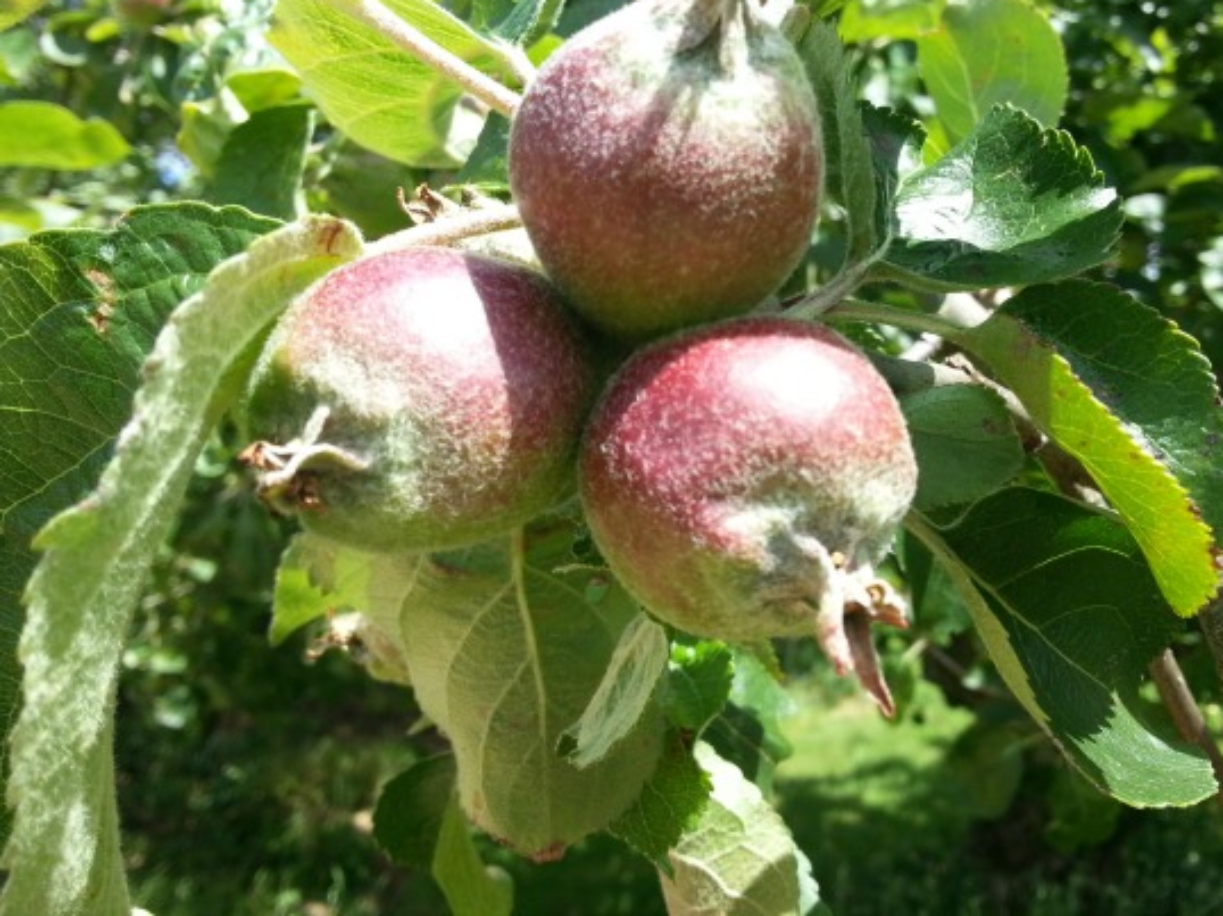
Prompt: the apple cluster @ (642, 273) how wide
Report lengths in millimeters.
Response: Approximately 58 mm.

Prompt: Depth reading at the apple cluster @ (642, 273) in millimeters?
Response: Approximately 226 mm.

